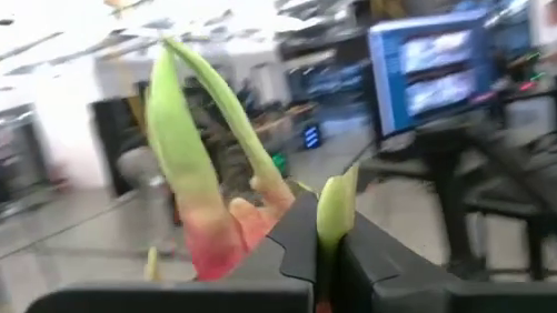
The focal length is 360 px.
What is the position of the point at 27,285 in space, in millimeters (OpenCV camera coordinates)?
(-2264, 1167, 3272)

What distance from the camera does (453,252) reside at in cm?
61.2

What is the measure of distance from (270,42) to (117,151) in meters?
2.88

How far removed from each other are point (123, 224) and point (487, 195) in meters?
4.26

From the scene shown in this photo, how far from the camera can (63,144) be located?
548.2cm

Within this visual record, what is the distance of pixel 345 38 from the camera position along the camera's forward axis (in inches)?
211.87

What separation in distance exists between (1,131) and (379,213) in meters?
5.08

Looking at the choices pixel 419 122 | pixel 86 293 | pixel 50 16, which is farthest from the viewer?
pixel 50 16

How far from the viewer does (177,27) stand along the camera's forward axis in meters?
5.28

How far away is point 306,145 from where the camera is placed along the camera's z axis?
19.232 ft

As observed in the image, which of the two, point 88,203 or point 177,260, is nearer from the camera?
point 177,260

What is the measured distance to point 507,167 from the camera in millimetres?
473

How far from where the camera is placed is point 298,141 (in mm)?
5853

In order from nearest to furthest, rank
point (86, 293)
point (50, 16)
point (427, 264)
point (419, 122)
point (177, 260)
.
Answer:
point (86, 293) < point (427, 264) < point (419, 122) < point (177, 260) < point (50, 16)

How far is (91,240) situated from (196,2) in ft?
11.04

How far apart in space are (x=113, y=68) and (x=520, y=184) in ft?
19.08

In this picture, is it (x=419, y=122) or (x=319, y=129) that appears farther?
(x=319, y=129)

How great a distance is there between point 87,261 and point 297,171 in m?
2.80

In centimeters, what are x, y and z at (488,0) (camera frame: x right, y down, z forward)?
(275.3, -204.6, 457.4)

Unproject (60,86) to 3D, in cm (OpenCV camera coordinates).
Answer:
(-321.7, -104.4, 529.9)

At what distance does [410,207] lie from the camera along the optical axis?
3458 mm

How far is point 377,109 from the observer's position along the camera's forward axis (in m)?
1.24

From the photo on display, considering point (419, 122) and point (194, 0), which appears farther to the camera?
point (194, 0)
